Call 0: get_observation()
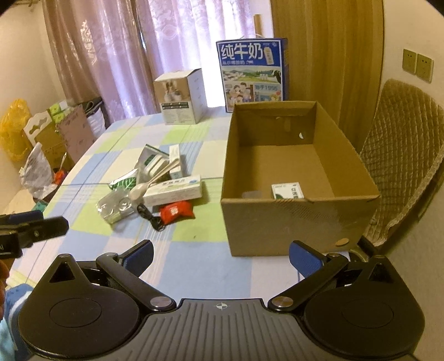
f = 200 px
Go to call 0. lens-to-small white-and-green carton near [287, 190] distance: 14.8 inches
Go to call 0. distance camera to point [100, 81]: 55.1 inches
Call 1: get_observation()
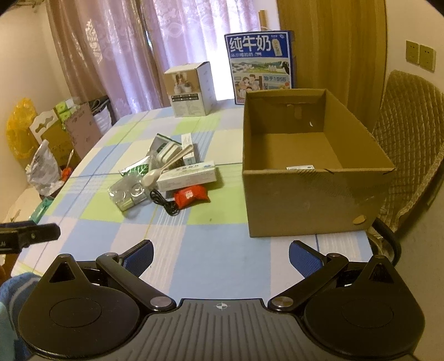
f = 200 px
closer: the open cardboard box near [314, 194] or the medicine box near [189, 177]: the open cardboard box
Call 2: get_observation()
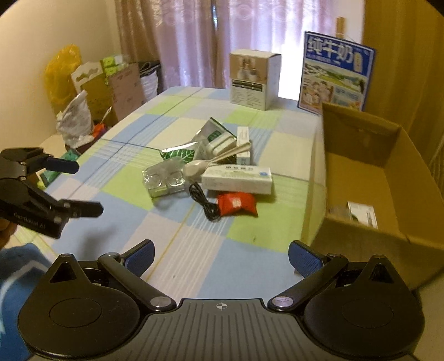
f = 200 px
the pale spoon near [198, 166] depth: 15.2 inches
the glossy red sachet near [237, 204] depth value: 13.2 inches
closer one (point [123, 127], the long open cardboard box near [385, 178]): the long open cardboard box near [385, 178]
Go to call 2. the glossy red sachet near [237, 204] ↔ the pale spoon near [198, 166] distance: 4.3 inches
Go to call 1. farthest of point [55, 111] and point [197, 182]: point [55, 111]
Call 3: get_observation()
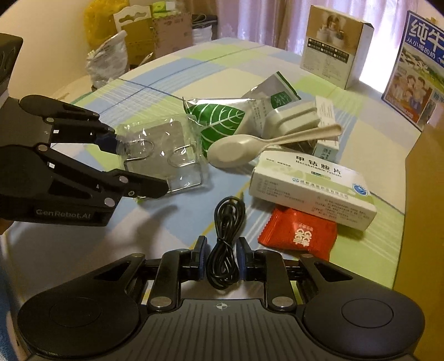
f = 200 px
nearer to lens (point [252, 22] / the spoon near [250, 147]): the spoon near [250, 147]
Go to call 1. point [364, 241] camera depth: 10.7 inches
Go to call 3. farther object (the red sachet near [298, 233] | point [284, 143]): point [284, 143]
